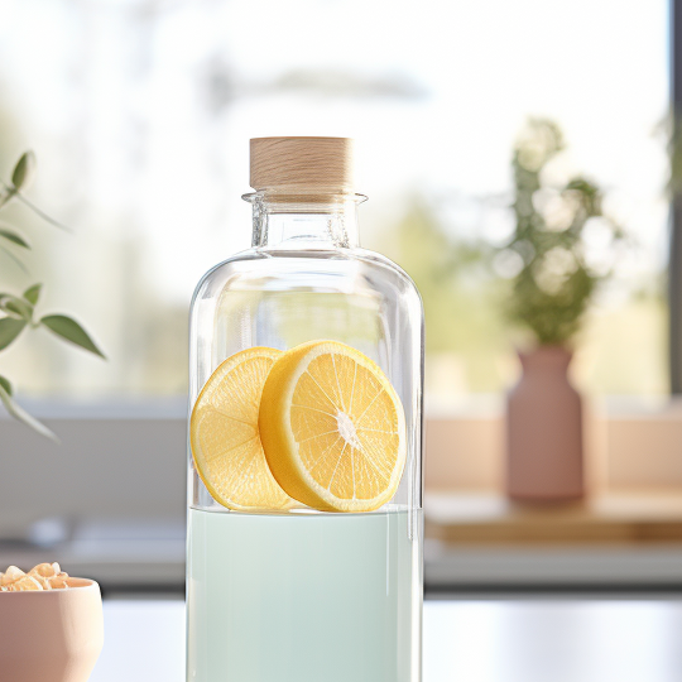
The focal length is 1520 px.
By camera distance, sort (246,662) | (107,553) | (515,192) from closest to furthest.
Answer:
(246,662) → (107,553) → (515,192)

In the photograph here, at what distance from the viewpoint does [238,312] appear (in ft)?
2.21

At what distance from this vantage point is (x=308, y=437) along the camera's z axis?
24.7 inches

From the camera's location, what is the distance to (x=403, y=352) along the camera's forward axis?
2.21ft

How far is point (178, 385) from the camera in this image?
281 cm

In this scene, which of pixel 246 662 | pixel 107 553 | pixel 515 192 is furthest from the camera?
pixel 515 192

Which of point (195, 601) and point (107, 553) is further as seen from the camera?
point (107, 553)

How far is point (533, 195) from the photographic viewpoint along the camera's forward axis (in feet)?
8.25

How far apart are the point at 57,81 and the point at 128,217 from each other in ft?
0.94

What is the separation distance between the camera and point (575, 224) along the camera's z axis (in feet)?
8.05

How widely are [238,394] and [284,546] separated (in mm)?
67

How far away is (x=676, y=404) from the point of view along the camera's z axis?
284 cm

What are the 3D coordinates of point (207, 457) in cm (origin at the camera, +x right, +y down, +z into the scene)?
(-6, 5, 65)

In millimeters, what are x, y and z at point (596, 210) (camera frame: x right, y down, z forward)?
(413, -211, 2457)

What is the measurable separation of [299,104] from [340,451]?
2242mm

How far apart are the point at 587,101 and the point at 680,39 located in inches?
8.9

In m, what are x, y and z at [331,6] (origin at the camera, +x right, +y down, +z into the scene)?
(-0.02, -0.63, 2.83)

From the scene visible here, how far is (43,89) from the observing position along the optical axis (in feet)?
9.14

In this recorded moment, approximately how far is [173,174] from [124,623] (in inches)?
72.5

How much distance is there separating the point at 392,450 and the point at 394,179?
2176mm

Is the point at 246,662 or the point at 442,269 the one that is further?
the point at 442,269

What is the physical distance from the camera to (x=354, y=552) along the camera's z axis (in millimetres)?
643
